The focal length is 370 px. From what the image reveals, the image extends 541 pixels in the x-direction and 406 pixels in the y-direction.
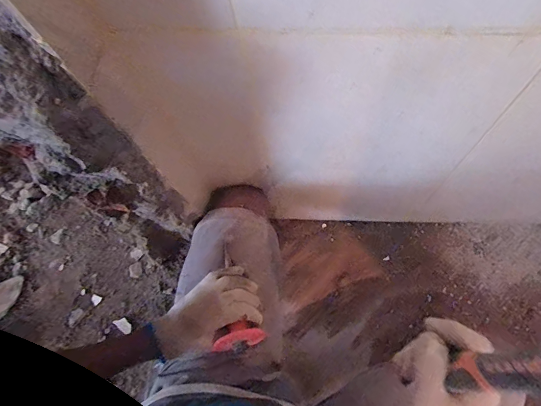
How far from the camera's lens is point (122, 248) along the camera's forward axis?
0.933 m

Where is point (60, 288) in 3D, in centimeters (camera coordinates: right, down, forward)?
(-49.5, 20.2, 91.1)

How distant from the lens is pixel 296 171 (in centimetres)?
68.3

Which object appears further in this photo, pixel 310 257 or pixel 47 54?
pixel 310 257

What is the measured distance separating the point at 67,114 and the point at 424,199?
27.36 inches

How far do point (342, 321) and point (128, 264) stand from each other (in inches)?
21.01

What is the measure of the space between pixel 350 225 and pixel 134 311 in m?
0.560

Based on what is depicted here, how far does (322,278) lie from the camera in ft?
2.943

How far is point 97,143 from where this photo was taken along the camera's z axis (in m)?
0.404

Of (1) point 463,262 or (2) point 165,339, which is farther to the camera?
(1) point 463,262

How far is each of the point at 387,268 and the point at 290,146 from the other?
0.455m

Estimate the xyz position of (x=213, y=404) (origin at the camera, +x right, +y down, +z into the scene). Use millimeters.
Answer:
(-79, 287, 531)

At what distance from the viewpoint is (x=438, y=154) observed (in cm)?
58.6

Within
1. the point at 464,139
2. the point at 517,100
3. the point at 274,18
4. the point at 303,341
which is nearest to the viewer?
the point at 274,18

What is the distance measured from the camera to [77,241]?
95.0 centimetres

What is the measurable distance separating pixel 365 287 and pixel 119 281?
0.592m

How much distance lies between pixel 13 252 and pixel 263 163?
69.5cm

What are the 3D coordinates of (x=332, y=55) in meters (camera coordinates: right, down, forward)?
(0.069, -0.164, 0.402)

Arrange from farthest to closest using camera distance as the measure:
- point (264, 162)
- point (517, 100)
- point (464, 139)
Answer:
point (264, 162) → point (464, 139) → point (517, 100)

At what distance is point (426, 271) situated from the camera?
87.7 centimetres

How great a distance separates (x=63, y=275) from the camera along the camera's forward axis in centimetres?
92.1

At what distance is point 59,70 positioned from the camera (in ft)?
1.105
